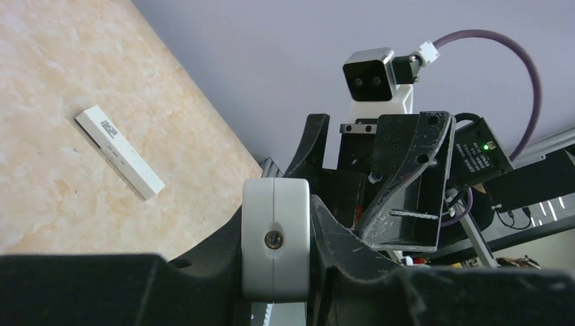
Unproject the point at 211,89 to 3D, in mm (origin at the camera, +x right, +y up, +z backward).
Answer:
(-197, 190, -819)

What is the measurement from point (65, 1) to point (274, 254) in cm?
63.5

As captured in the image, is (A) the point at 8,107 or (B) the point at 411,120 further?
(A) the point at 8,107

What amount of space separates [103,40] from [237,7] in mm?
297

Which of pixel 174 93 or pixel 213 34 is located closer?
pixel 174 93

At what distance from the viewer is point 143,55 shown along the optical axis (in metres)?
0.630

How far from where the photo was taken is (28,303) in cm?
3.0

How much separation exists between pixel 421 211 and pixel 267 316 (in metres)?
0.463

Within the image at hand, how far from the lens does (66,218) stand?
37.3 cm

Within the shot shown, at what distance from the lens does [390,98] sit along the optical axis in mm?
282

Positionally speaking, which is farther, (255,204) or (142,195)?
(142,195)

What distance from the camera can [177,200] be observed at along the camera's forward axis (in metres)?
0.538

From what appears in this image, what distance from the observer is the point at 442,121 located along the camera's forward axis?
230 mm

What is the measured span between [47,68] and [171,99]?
9.11 inches

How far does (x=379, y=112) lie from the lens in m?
0.292

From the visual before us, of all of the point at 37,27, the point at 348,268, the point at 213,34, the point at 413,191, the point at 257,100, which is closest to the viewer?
the point at 348,268

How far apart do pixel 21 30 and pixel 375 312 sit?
1.878ft

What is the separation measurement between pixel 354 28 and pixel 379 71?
0.489 m

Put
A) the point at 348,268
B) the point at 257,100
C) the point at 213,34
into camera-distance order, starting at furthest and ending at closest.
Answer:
the point at 257,100
the point at 213,34
the point at 348,268

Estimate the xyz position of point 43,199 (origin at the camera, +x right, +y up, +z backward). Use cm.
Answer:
(-28.0, -4.2, -35.9)

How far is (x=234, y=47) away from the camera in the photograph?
75.8 centimetres

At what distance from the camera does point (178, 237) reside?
50.6 cm

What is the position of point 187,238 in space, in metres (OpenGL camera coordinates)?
(-0.164, -0.124, -0.521)
